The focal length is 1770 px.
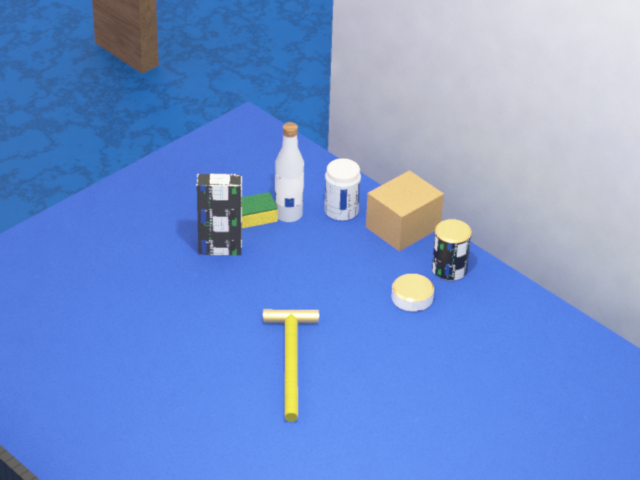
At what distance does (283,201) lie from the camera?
3.766 metres

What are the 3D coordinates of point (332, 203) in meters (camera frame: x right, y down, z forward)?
(0.027, -0.078, 3.777)

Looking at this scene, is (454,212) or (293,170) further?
(454,212)

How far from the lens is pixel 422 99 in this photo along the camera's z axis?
13.537 ft

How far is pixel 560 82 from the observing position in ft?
12.355

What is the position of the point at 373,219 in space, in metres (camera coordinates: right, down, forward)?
(0.114, -0.044, 3.756)

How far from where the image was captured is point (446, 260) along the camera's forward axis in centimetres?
362.8

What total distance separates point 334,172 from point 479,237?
59.1cm

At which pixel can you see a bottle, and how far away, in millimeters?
[289,177], 3722 millimeters

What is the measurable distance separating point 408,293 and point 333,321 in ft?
0.534

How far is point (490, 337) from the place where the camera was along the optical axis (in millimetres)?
3536

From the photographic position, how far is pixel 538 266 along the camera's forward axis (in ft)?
13.415

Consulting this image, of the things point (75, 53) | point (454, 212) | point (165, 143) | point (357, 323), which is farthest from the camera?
point (75, 53)

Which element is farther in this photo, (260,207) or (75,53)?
(75,53)

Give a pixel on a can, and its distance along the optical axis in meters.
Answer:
[412,292], 3.581 meters

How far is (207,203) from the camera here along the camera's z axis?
142.50 inches

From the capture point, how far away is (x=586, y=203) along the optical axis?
387.5 cm

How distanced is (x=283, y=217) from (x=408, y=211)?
0.284 m

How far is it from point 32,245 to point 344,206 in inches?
26.15
